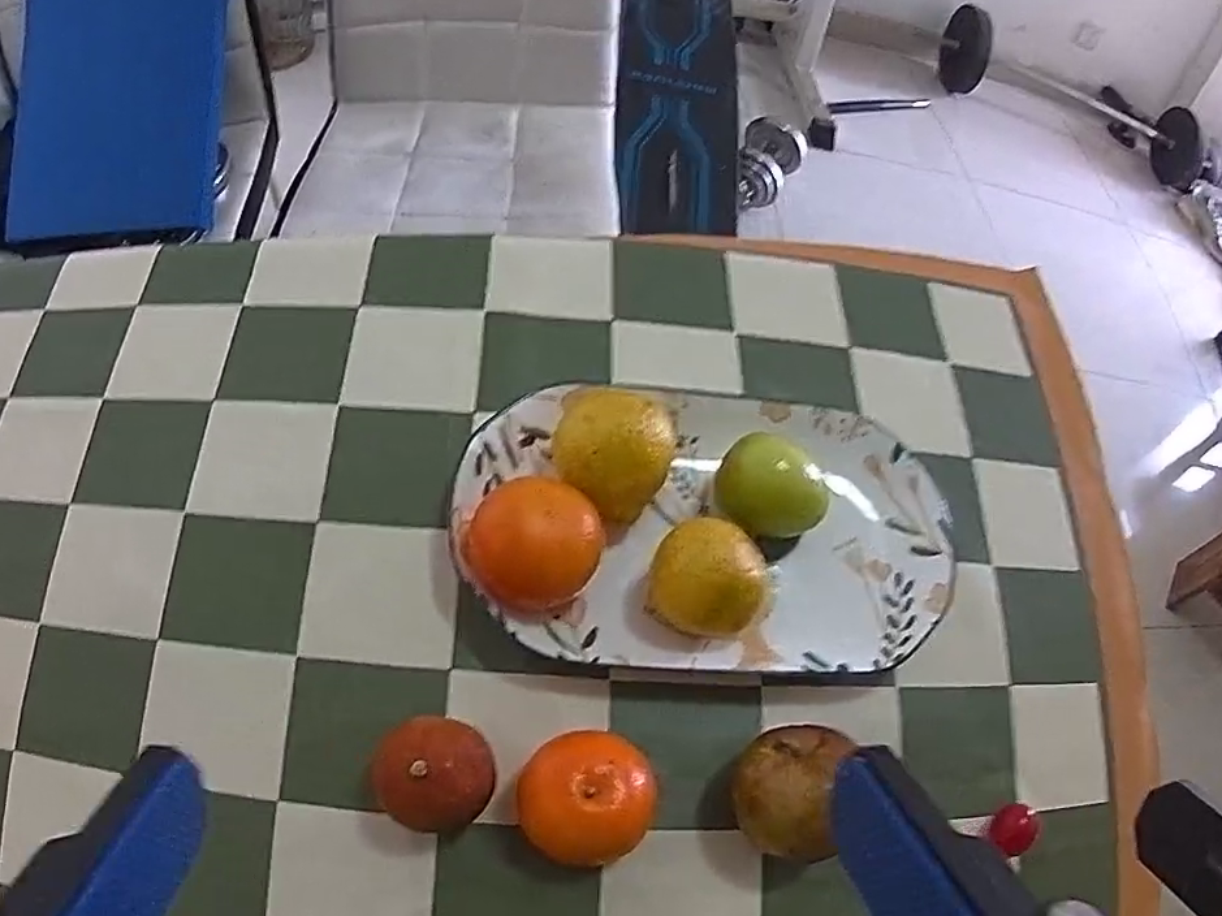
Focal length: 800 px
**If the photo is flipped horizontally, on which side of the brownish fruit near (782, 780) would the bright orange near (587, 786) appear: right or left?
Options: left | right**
right

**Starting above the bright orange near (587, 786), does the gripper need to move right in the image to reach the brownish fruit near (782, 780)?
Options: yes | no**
yes

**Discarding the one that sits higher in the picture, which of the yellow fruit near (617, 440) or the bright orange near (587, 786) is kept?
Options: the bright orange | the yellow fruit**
the bright orange

